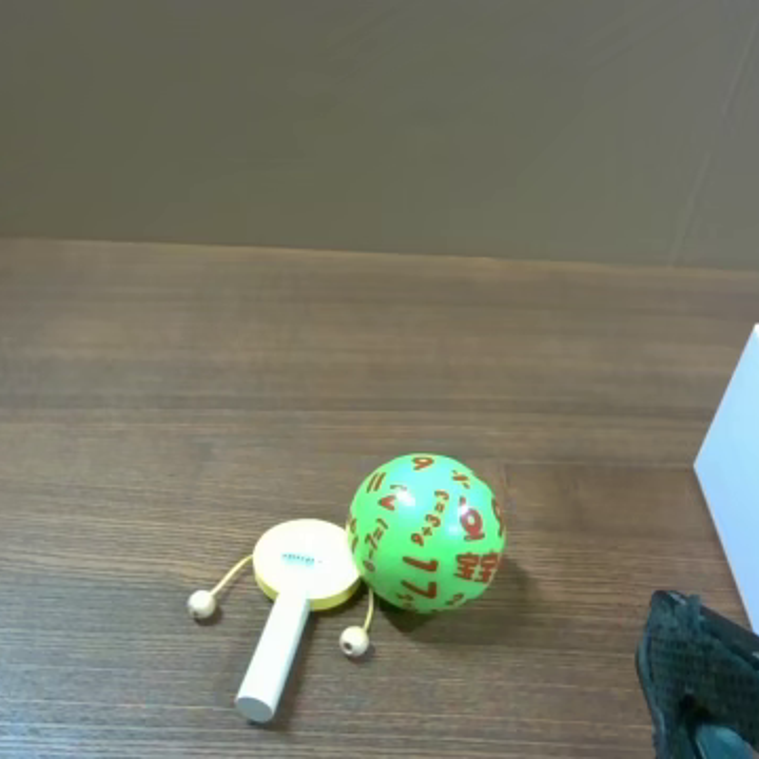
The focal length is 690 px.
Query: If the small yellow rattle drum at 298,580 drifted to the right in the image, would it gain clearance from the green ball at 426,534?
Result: no
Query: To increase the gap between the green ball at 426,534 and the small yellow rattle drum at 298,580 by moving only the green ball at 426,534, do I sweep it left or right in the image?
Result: right
